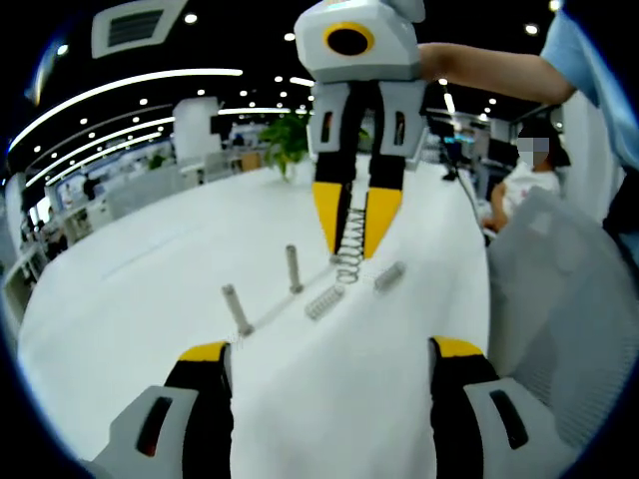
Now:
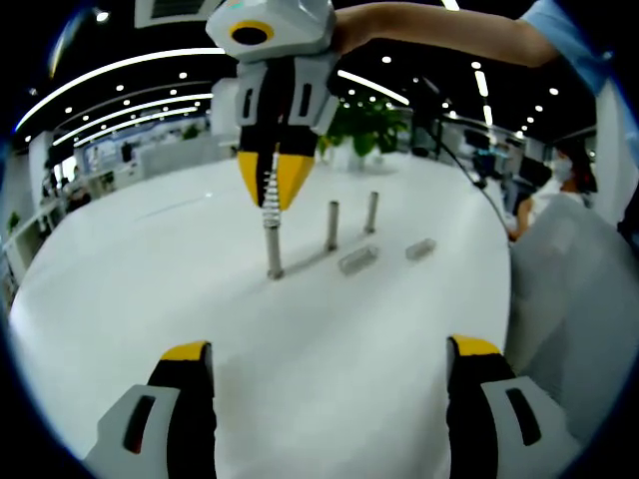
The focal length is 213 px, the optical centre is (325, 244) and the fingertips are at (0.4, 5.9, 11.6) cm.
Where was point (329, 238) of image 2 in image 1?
[293, 283]
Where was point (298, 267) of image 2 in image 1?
[266, 319]
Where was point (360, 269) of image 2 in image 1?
[328, 312]
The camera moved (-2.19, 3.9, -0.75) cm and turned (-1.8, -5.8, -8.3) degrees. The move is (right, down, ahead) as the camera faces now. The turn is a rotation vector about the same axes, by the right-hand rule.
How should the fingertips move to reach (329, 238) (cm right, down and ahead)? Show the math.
In image 1: (293, 283)
Lens distortion: small
Without the rotation = (293, 283) rotated by (1.8, 5.8, 8.3) degrees = (310, 272)
Disparity in y = 272 − 238 = 34 px
Pixels from centre = 272 − 244 = 28 px
Depth = (focal length × move down − pixels from centre × move ahead) / disparity = (213 × 3.9 − 28 × (-0.75)) / 34 = (830.7 − (-21)) / 34 = 851.7 / 34 = 25.1 cm
Right of the camera = (x − centre x) × depth / focal length = (329 − 325) × 25.1 / 213 = 0.5 cm
Down from the camera = (y − centre y) × depth / focal length = (238 − 244) × 25.1 / 213 = -0.7 cm
Offset = (right, down, depth) − fingertips = (0.5, -0.7, 25.1) − (0.4, 5.9, 11.6) = (0.1, -6.6, 13.5) cm
Is that point where the fingertips would close? no
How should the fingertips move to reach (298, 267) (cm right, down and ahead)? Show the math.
In image 1: (266, 319)
Lens distortion: too large to triangulate
Estimated depth ≈ 22.1 cm
Right of the camera ≈ -2.9 cm
Down from the camera ≈ 2.5 cm
Offset = (right, down, depth) − fingertips = (-2.9, 2.5, 22.1) − (0.4, 5.9, 11.6) = (-3.3, -3.4, 10.5) cm
Is that point where the fingertips would close? no
